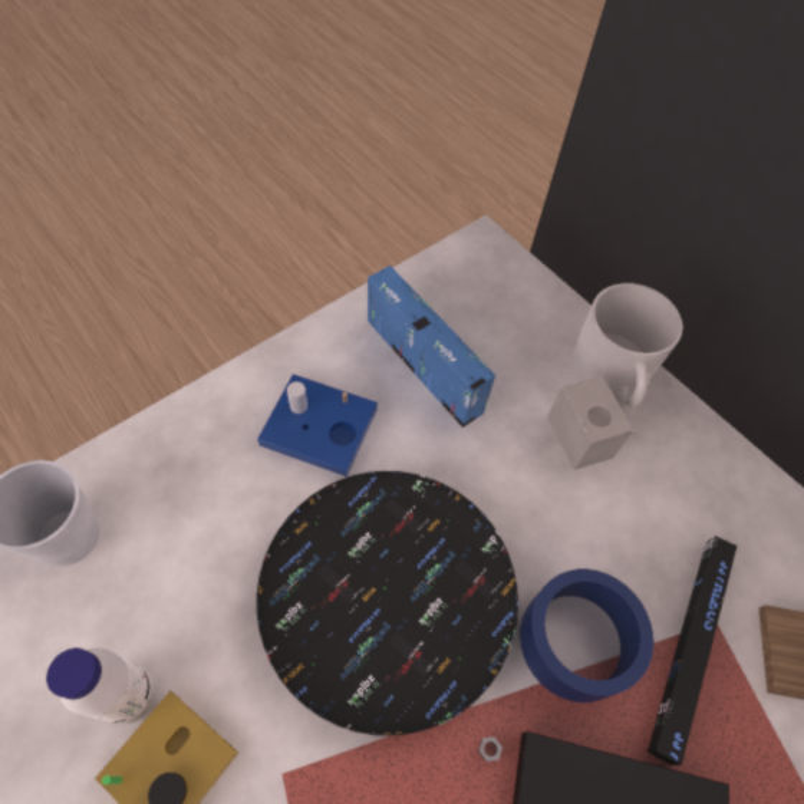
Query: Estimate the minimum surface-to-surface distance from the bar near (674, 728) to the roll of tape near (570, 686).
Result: Approximately 3 centimetres.
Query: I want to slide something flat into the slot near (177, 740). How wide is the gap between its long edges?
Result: Approximately 1 centimetre.
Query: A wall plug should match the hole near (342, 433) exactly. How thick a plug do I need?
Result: Approximately 3 centimetres.
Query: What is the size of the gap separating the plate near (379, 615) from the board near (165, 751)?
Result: Approximately 6 centimetres.
